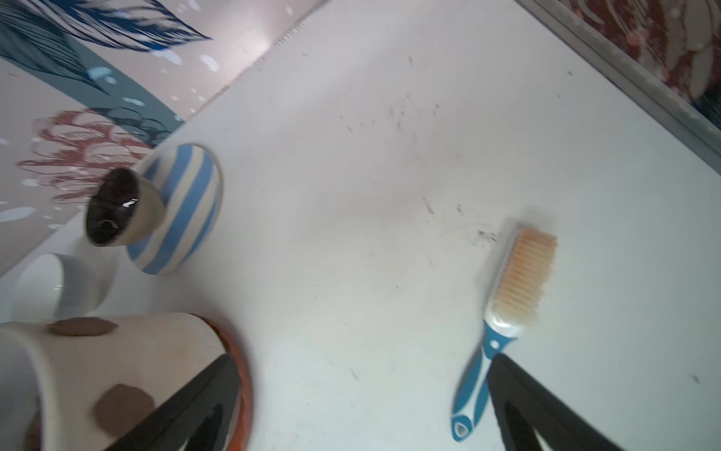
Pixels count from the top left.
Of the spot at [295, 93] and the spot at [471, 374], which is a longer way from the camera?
the spot at [295, 93]
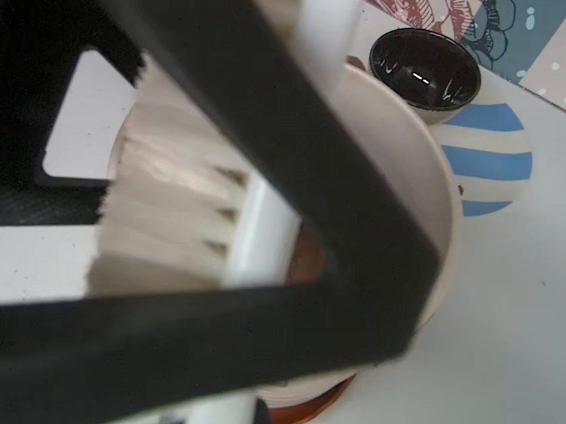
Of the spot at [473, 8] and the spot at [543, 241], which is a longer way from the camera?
the spot at [473, 8]
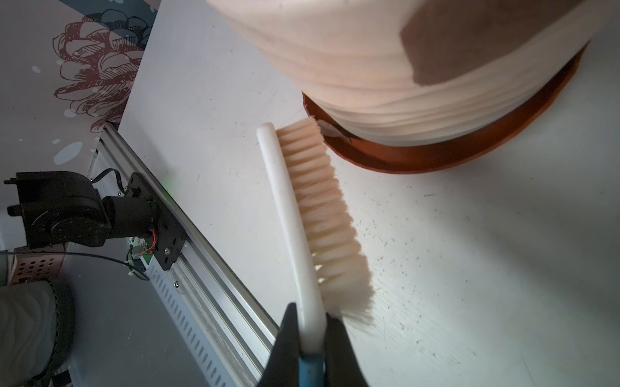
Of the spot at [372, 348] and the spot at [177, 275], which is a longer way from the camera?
the spot at [177, 275]
